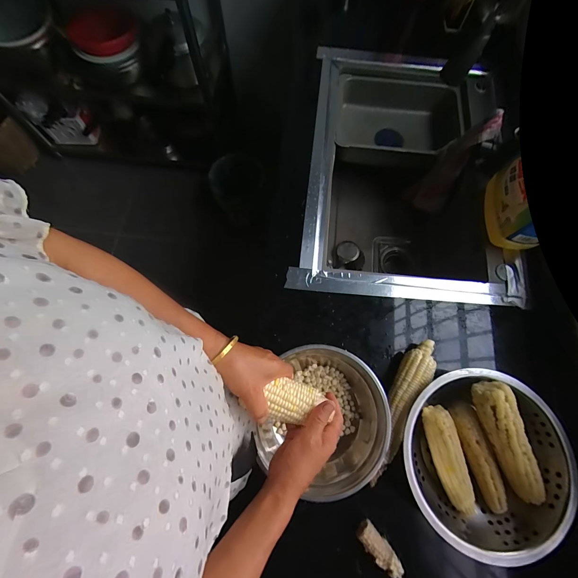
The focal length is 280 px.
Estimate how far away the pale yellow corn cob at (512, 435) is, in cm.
45.4
